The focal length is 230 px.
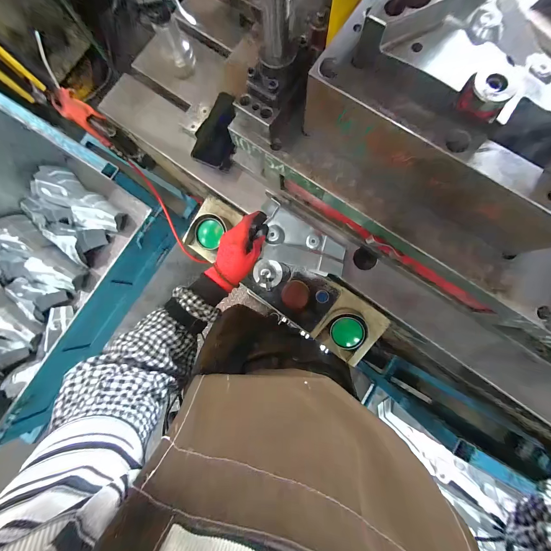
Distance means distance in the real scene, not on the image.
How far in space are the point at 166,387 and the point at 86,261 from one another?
37.17 inches

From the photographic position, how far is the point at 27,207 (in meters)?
0.98

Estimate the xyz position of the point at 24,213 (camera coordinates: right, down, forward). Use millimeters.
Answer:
(-1055, -260, 981)

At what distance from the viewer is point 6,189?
39.54 inches

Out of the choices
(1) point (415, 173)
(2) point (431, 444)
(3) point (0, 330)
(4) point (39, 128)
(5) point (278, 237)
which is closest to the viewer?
(1) point (415, 173)

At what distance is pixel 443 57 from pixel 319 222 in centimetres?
29.7

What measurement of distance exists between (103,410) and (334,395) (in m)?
0.23

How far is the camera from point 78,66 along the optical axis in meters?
1.74

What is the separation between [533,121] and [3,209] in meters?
1.69

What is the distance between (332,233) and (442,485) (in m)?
0.93

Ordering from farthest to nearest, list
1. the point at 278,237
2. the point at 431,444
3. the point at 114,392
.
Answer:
the point at 431,444 > the point at 278,237 > the point at 114,392

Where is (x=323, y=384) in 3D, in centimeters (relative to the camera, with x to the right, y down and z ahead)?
(5.1, 11.8, 25.2)

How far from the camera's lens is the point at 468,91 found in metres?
0.25

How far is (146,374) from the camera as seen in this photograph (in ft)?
0.95

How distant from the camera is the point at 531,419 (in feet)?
1.71

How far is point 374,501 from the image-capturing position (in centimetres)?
17.3

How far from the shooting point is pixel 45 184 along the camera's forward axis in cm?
97.6

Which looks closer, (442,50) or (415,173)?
(442,50)

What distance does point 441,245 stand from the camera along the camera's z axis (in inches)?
14.41

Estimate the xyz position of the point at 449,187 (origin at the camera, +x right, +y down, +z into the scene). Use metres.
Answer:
(0.246, -0.125, 0.330)

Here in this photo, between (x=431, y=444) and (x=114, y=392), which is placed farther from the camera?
(x=431, y=444)

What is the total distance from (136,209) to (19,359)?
0.75 metres

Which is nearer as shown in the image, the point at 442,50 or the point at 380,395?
the point at 442,50
